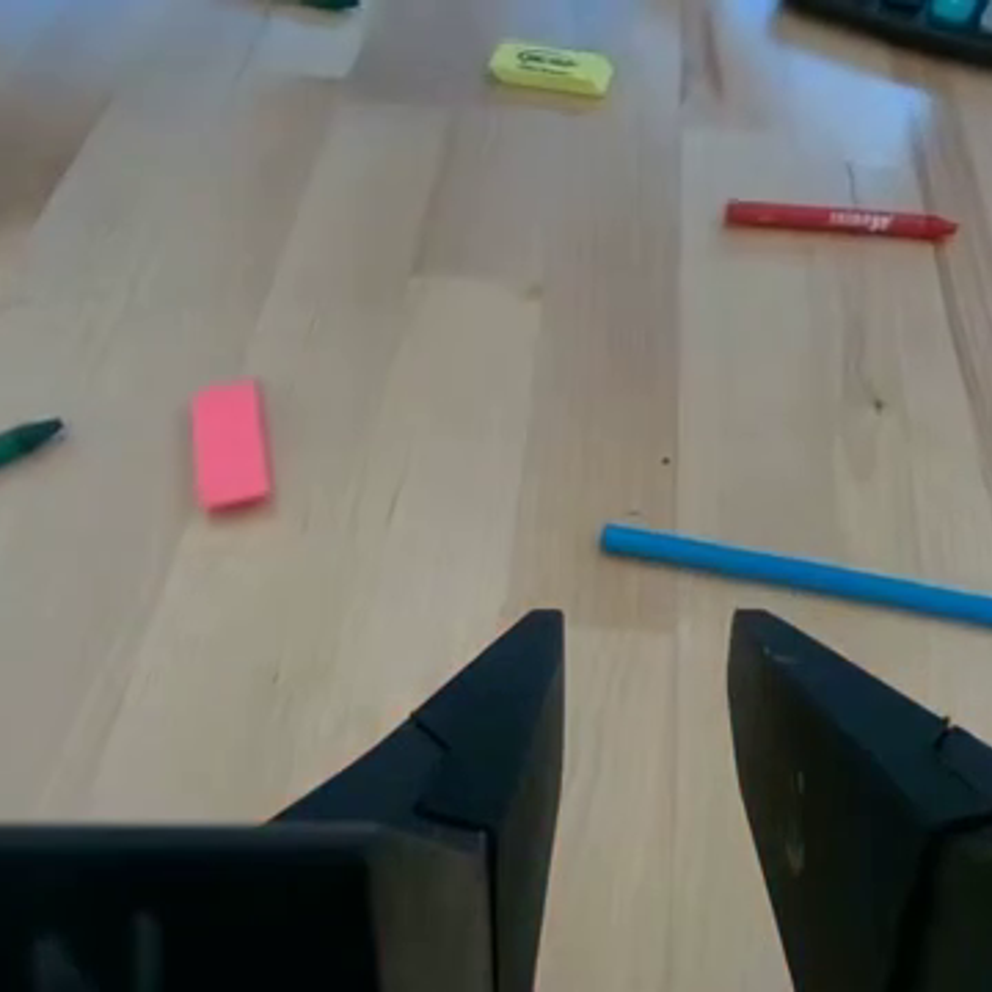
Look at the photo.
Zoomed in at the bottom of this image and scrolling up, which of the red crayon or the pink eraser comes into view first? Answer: The pink eraser.
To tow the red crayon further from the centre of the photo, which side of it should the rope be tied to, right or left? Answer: Right.
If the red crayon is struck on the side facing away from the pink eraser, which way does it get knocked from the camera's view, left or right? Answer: Left.
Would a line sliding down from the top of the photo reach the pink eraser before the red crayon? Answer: No.
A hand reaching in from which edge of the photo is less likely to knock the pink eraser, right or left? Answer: Right.
